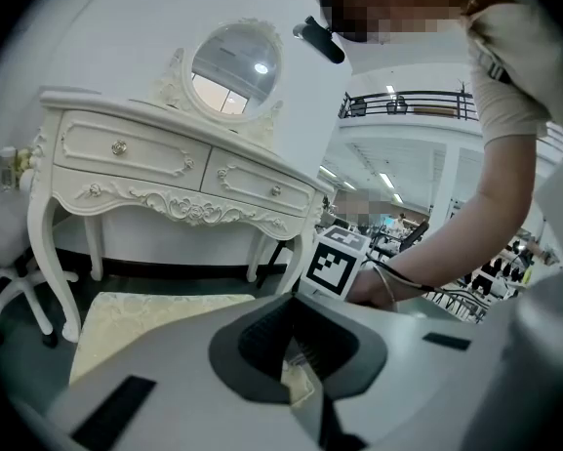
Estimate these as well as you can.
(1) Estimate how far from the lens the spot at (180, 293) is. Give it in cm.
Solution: 69.7 centimeters.
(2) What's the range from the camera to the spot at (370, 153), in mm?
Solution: Roughly 3167 millimeters from the viewpoint.
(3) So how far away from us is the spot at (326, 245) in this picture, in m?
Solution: That's 0.174 meters.
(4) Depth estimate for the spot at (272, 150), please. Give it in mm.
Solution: About 784 millimeters.
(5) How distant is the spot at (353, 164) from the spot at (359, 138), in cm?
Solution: Approximately 163.0 centimeters.
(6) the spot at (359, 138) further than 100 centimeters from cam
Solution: yes
